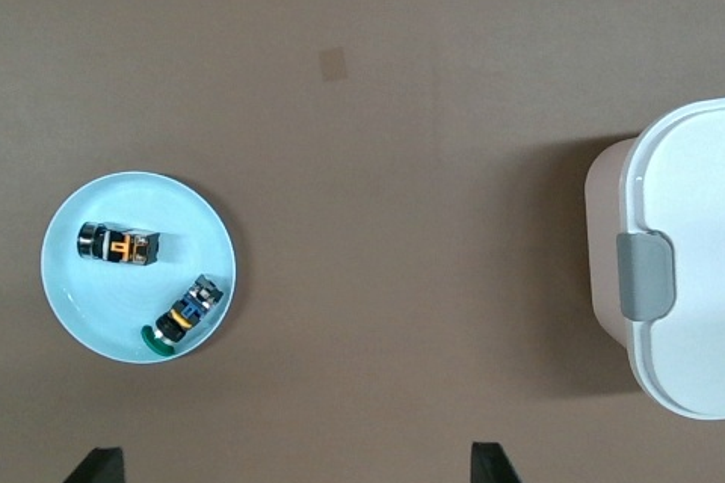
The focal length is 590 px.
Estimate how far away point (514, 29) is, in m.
0.545
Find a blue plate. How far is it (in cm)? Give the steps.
Location: (100, 299)
Edge pixels: (41, 267), (234, 267)
Size in the image = 234 - 41 = 193 px
Physical size ≈ 18.6 cm
Depth = focal length × physical size / size in the image = 590 × 18.6 / 193 = 56.9 cm
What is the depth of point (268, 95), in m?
0.552
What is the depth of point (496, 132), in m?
0.555
